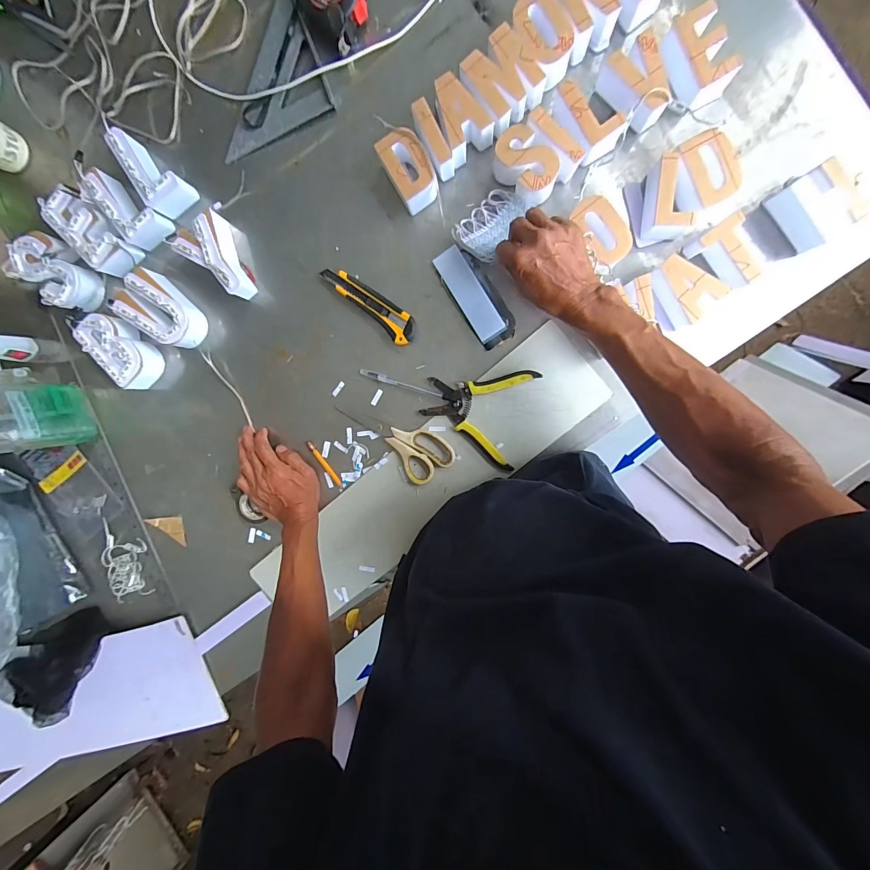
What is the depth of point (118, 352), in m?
0.551
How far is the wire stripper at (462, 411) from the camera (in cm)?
54.4
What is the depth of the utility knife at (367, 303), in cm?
54.3
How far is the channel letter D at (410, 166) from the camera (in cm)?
50.8
